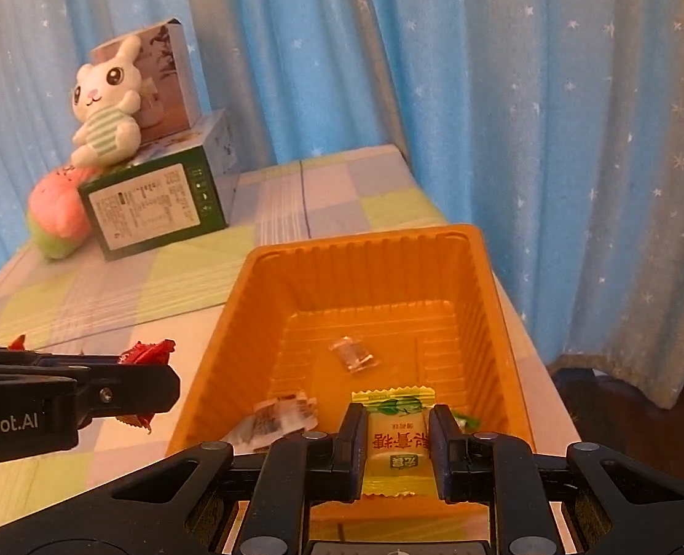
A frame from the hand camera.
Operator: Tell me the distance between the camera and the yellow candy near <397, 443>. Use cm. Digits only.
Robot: 12.9
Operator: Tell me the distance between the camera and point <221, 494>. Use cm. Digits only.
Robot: 8.1
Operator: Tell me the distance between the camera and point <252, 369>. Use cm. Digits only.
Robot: 36.1
